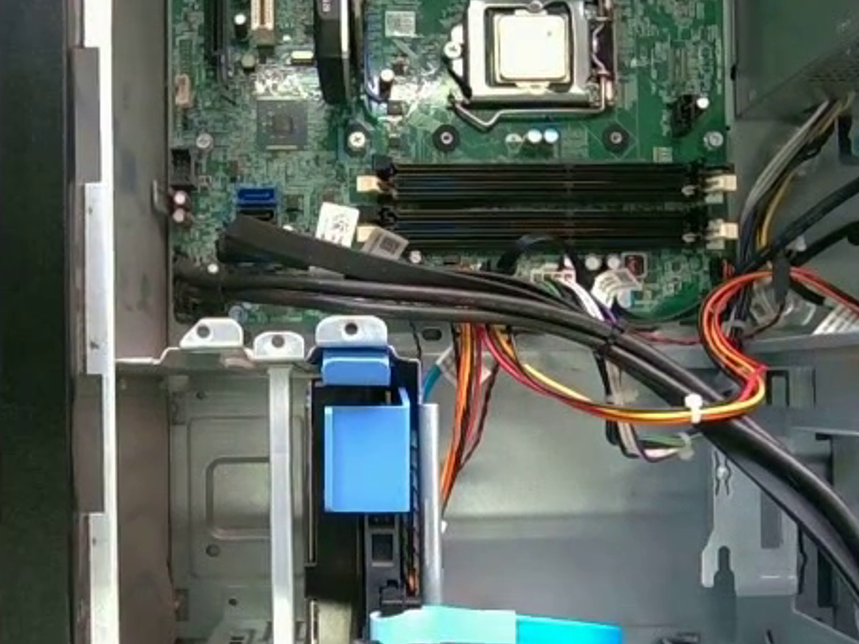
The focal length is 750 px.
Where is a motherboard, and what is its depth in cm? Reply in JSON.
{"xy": [471, 93], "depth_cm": 32.4}
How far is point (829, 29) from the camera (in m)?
0.272
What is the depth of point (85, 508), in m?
0.171
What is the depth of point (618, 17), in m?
0.329
